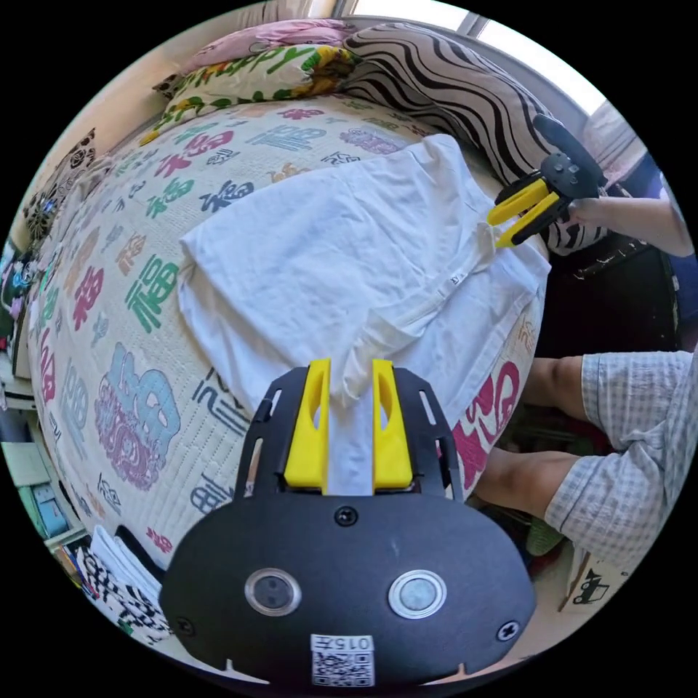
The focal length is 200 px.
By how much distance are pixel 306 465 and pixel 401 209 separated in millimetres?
329

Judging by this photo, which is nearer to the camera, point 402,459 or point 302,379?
point 402,459

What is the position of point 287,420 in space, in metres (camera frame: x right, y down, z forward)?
(-0.027, 0.027, 0.080)

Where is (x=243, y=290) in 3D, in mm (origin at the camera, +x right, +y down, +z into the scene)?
(-116, -69, 192)

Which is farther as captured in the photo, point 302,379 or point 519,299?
point 519,299

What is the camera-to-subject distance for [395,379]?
0.103m

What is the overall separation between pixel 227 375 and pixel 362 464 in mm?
170

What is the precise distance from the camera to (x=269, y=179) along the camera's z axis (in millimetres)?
237

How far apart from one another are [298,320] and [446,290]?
0.598 ft

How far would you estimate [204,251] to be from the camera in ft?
0.610

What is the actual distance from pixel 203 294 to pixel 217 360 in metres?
0.084

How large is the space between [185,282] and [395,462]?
11.54 inches

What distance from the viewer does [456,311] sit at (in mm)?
241

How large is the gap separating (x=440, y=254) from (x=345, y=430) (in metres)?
0.256

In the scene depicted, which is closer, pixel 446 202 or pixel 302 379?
pixel 302 379

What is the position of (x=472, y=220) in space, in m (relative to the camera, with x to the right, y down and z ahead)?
(0.201, -0.227, 0.265)

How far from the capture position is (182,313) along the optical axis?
192mm

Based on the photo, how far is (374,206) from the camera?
24.7cm

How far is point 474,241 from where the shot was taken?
0.258m

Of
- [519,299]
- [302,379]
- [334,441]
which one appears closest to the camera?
[302,379]

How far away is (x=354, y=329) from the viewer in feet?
0.689

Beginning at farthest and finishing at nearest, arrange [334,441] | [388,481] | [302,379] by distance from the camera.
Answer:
1. [334,441]
2. [302,379]
3. [388,481]

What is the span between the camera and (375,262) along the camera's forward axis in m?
0.229
